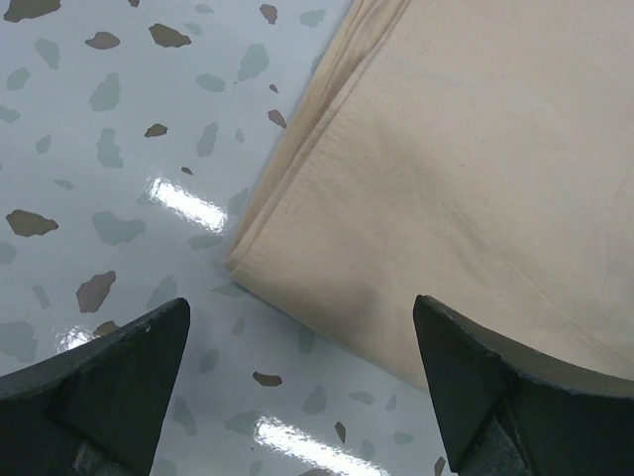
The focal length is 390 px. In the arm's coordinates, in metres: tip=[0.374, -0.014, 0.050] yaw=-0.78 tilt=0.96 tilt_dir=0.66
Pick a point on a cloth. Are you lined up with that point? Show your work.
Cloth: at (452, 163)
Going straight down, the gripper lands at: (292, 301)
Error right in the picture ≈ 0.081 m
Error up in the picture ≈ 0.070 m
Picture right, in the arm's axes = (cos(yaw), sin(yaw)) = (cos(-0.78), sin(-0.78)) = (0.711, -0.703)
Picture up, in the arm's axes = (-sin(yaw), cos(yaw)) = (0.703, 0.711)
Move = error right · picture right + error up · picture up = 0.081 · (0.711, -0.703) + 0.070 · (0.703, 0.711) = (0.107, -0.007) m
Target = tip + move = (0.374, -0.014) + (0.107, -0.007) = (0.481, -0.021) m
Length of the move = √(0.107² + (-0.007)²) = 0.107 m
Lined up (within 0.02 m)? 0.107 ≥ 0.02, so no
